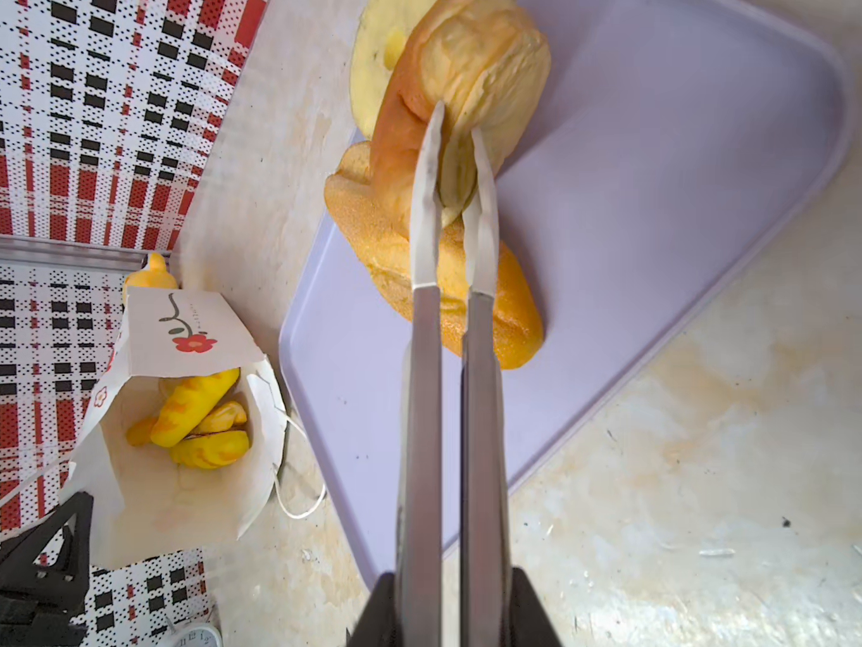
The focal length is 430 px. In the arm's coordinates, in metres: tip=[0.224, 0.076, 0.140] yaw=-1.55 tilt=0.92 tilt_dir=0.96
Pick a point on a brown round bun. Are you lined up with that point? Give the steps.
Brown round bun: pixel (477, 56)
Going straight down, the gripper lands at: (658, 487)
Error right in the image ≈ -0.022 m
Error up in the image ≈ 0.143 m
Image right, in the arm's axes = (cos(yaw), sin(yaw)) = (cos(-1.55), sin(-1.55)) = (0.021, -1.000)
Image up, in the arm's axes = (-sin(yaw), cos(yaw)) = (1.000, 0.021)
Move = error right × image right + error up × image up = -0.022 × (0.021, -1.000) + 0.143 × (1.000, 0.021) = (0.143, 0.025) m
New position = tip + move = (0.224, 0.076) + (0.143, 0.025) = (0.367, 0.101) m
Distance to move = √(0.143² + 0.025²) = 0.145 m
Lined up (within 0.02 m)? 0.145 ≥ 0.02, so no
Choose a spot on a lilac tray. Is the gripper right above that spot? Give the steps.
Lilac tray: pixel (688, 135)
Going straight down, the gripper lands at: (658, 487)
Error right in the image ≈ 0.016 m
Error up in the image ≈ 0.136 m
Image right, in the arm's axes = (cos(yaw), sin(yaw)) = (cos(-1.55), sin(-1.55)) = (0.021, -1.000)
Image up, in the arm's axes = (-sin(yaw), cos(yaw)) = (1.000, 0.021)
Move = error right × image right + error up × image up = 0.016 × (0.021, -1.000) + 0.136 × (1.000, 0.021) = (0.136, -0.013) m
New position = tip + move = (0.224, 0.076) + (0.136, -0.013) = (0.360, 0.063) m
Distance to move = √(0.136² + (-0.013)²) = 0.137 m
Lined up (within 0.02 m)? 0.137 ≥ 0.02, so no
